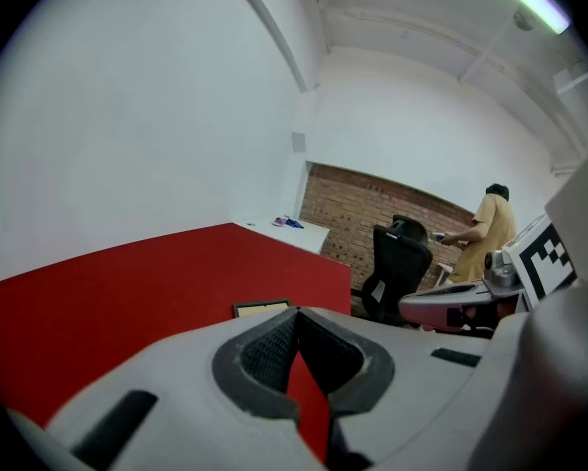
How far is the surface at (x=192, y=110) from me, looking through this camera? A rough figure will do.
Along the camera's viewing axis, the surface at (x=192, y=110) is 46 cm out.
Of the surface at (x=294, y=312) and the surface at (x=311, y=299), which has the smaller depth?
In this photo, of the surface at (x=294, y=312) and the surface at (x=311, y=299), the one closer to the camera is the surface at (x=294, y=312).
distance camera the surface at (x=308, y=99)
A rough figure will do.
The distance between the lens and the surface at (x=308, y=99) is 127 cm.
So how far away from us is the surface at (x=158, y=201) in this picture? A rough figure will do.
In this image, the depth of the surface at (x=158, y=201) is roughly 49 cm.
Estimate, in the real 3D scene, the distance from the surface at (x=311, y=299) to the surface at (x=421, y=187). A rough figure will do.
The surface at (x=421, y=187) lies at a distance from the surface at (x=311, y=299) of about 170 cm.
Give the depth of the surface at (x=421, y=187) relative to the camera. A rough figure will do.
The camera sees the surface at (x=421, y=187) at a depth of 127 cm.
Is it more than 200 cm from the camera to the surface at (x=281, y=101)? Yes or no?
No
